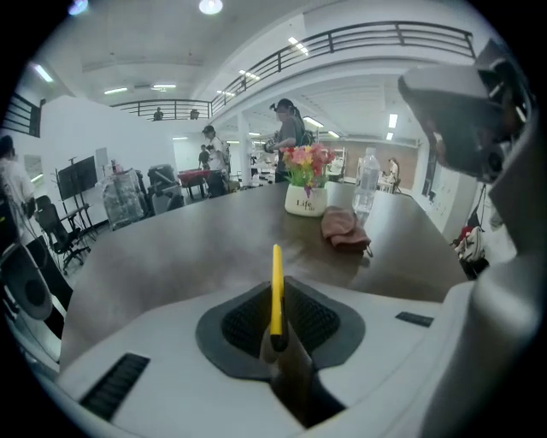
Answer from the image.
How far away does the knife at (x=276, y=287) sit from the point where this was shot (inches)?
4.1 inches, roughly.
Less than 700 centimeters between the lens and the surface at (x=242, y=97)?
Yes.
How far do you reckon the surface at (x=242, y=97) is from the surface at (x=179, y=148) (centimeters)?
Approximately 294.0 centimeters.
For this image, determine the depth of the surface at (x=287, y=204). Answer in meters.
Estimated at 0.371 meters.
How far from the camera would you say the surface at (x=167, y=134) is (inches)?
Approximately 101.6 inches.
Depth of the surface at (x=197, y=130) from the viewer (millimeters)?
Close to 4013 millimeters.
